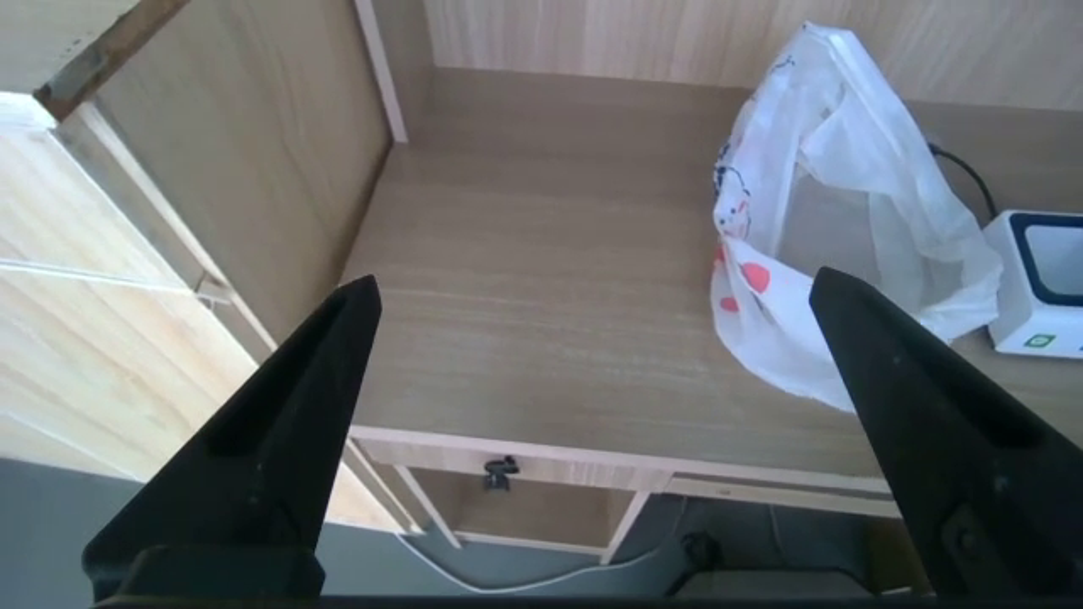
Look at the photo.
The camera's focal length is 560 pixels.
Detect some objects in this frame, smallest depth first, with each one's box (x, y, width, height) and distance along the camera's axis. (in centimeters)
- wooden cabinet: [0, 0, 418, 531]; 32.5 cm
- white electronic device: [985, 211, 98, 148]; 43.9 cm
- white plastic bag: [711, 24, 291, 389]; 55.5 cm

